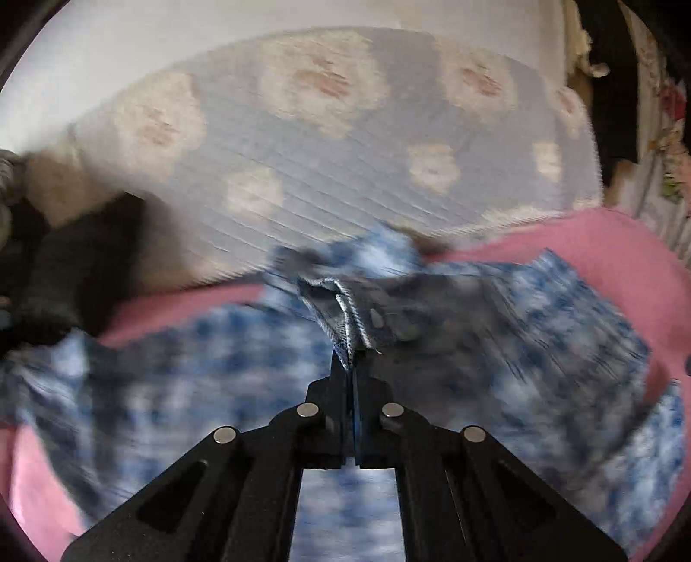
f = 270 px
Query: Assess if the surface at x=182, y=101 is at a larger distance from the camera than the surface at x=540, y=316.
Result: Yes
Query: Could you estimate how far the surface at x=538, y=372 is from the camera (cm)? Digits only.
Result: 18.2
Query: Tell me how far into the scene the surface at x=170, y=167 sits, measured from the camera. Report lengths in cm. Digits only.
Result: 32.9
